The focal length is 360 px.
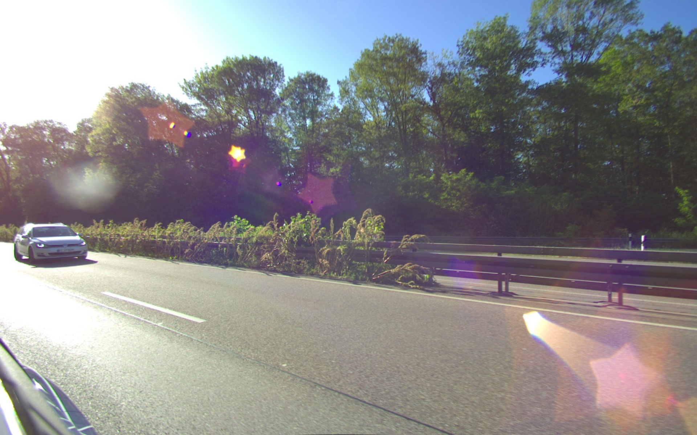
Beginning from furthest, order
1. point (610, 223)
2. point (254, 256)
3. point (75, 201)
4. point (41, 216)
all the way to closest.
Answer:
point (41, 216)
point (75, 201)
point (610, 223)
point (254, 256)

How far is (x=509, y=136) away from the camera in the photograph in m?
42.4

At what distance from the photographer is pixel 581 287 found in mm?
8098

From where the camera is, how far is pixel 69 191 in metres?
62.9

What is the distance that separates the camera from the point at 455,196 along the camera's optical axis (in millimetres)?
34669

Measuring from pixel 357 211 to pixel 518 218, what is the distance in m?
15.7

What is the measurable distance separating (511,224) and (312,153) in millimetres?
44289

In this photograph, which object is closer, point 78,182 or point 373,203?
point 373,203

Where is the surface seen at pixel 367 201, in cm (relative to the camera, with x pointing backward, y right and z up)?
(-3720, 253, 145)

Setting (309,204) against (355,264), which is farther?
(309,204)

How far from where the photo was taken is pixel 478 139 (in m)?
45.4

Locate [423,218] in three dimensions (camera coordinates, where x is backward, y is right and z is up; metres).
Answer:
(-35.97, 7.94, -0.16)

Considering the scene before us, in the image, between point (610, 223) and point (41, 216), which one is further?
point (41, 216)

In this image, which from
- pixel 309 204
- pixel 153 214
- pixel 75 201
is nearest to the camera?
pixel 309 204

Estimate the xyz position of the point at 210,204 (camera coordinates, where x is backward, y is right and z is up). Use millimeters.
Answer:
(-48264, -17649, 1507)

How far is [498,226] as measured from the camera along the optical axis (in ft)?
110

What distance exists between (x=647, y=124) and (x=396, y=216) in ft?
111

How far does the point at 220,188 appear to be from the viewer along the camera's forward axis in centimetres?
4778

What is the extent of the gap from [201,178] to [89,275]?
4139 cm

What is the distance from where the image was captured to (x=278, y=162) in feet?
175

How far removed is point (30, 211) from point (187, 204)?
4242 cm

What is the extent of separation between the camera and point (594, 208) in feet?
114

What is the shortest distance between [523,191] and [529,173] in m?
20.6
